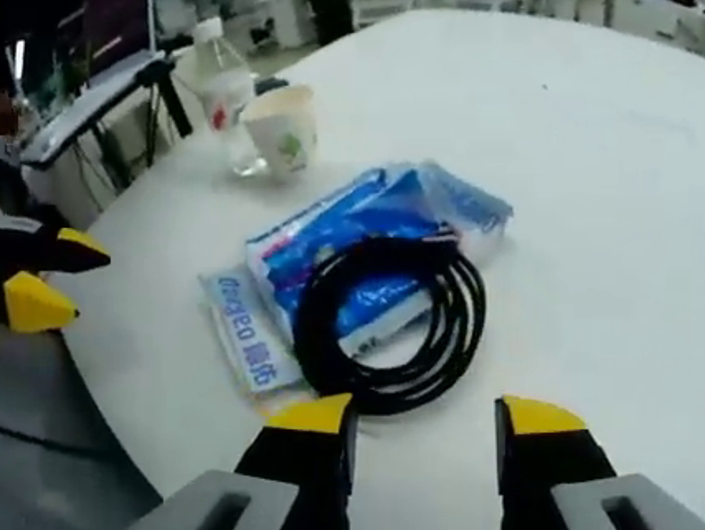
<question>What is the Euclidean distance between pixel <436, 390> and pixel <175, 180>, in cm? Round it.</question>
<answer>Approximately 42 cm.</answer>
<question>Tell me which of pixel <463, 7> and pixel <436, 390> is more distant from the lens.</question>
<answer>Pixel <463, 7>.</answer>
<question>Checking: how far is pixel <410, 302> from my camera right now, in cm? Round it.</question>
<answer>Approximately 22 cm.</answer>
